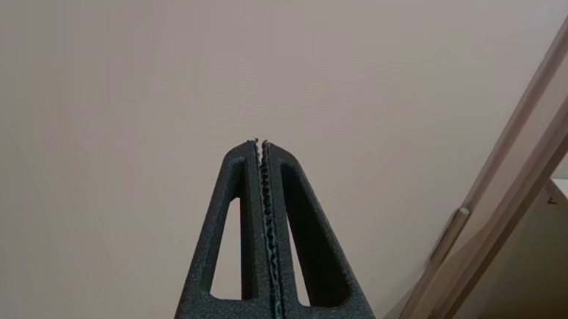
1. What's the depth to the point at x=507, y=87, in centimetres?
57.5 cm
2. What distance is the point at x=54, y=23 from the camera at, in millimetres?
408 mm
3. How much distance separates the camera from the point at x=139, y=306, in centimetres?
68.9 cm
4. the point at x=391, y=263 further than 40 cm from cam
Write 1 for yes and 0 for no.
1
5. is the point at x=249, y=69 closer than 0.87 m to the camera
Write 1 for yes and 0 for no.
1
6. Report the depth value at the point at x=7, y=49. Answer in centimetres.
41.1 cm
